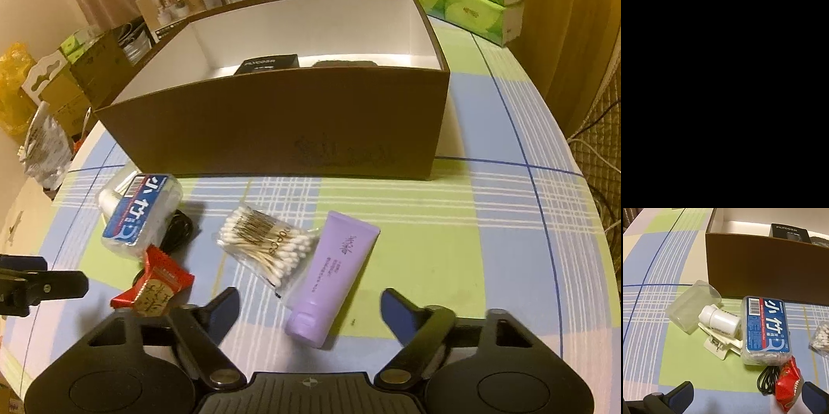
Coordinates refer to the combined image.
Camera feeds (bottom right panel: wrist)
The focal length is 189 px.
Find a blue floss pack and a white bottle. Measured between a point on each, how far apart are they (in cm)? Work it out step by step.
Blue floss pack: at (766, 328), depth: about 21.3 cm
White bottle: at (720, 318), depth: about 21.9 cm
Gap in the image plane: about 5.4 cm
Depth gap = 21.9 - 21.3 = 0.6 cm
Straight-line distance = sqrt(gap in the image plane^2 + depth gap^2) = sqrt(5.4^2 + 0.6^2) = 5.4 cm
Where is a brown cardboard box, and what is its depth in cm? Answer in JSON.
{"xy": [793, 270], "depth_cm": 24.2}
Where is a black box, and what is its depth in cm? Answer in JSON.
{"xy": [788, 231], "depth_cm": 32.7}
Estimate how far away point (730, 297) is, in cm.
30.0
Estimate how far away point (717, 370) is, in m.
0.244
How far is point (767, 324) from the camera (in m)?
0.217
